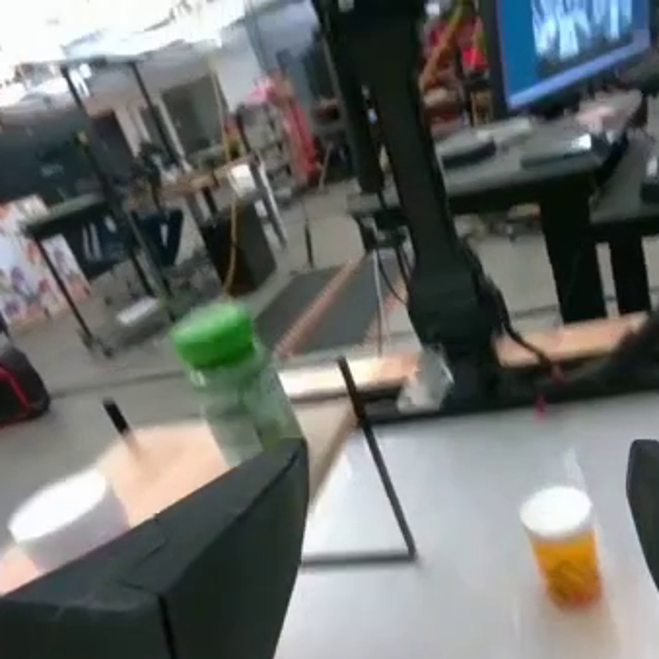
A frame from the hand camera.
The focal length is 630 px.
<question>Would moving the gripper 10 centimeters in its pointing direction leave it still before the green cap located at 210,337? Yes or no?</question>
<answer>Yes</answer>
<question>how far till the fingertips are even with the white cap located at 556,512
I need it in cm.</question>
<answer>~24.3 centimeters</answer>
<question>Exercise: find the lateral displacement from the fingertips to the white cap located at 556,512. I need it in cm.</question>
<answer>7.9 centimeters right</answer>
